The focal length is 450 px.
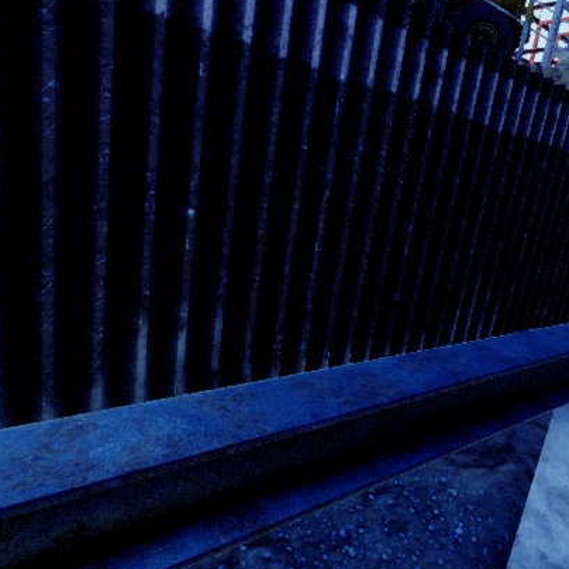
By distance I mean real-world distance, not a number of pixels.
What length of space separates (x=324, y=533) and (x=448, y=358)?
4153mm

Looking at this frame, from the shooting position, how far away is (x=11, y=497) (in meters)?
1.06

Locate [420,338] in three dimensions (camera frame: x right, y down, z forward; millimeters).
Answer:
(2772, 1095, 8851)

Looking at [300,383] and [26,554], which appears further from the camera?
[300,383]

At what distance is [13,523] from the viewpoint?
1.20 meters

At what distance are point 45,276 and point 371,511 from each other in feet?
15.6

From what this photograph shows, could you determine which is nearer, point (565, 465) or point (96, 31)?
point (565, 465)

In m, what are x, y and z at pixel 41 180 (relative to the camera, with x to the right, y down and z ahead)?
(-2.38, -1.03, 4.71)

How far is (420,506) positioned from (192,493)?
5466 mm

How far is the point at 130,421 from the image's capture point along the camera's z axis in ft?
4.56

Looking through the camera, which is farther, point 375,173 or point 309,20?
point 375,173

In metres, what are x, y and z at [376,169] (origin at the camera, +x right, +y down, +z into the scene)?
(1.48, -1.80, 6.99)

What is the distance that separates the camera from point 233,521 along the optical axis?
1.51 m

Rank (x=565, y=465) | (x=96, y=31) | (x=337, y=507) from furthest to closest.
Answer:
(x=337, y=507) → (x=96, y=31) → (x=565, y=465)

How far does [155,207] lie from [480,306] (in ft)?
24.7

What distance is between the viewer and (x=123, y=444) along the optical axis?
1.28 meters

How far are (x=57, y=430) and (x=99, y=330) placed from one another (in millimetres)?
4373

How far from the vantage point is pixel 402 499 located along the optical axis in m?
5.98

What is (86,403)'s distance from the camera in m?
5.64

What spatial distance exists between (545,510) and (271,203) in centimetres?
470

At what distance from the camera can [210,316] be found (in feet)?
20.4

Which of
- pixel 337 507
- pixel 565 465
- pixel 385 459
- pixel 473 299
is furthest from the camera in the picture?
pixel 473 299

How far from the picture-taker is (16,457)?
1194 mm
